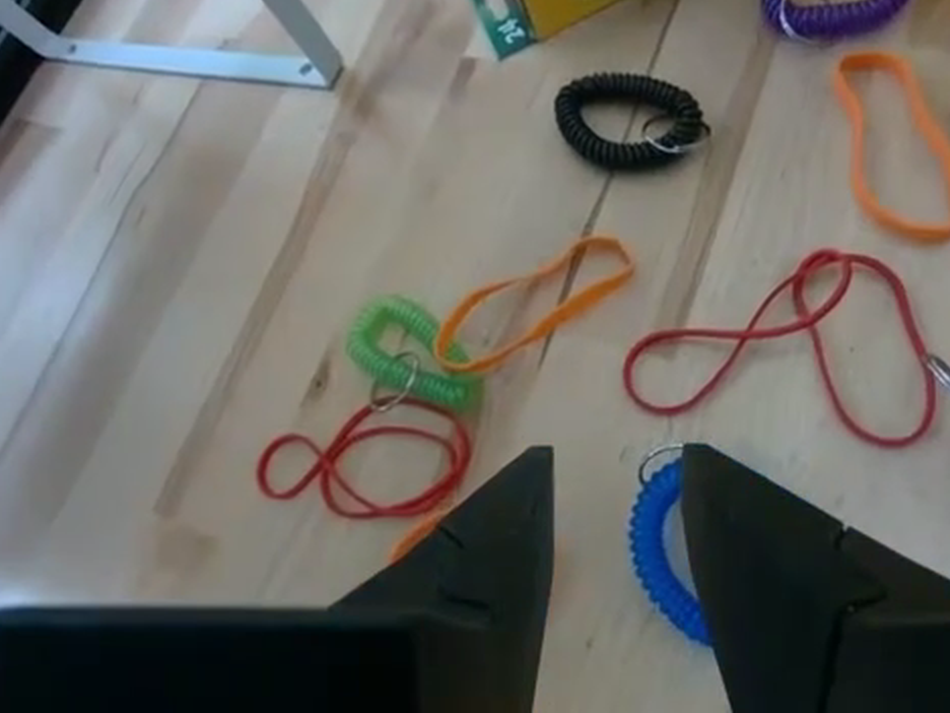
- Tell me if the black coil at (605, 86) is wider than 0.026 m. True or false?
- True
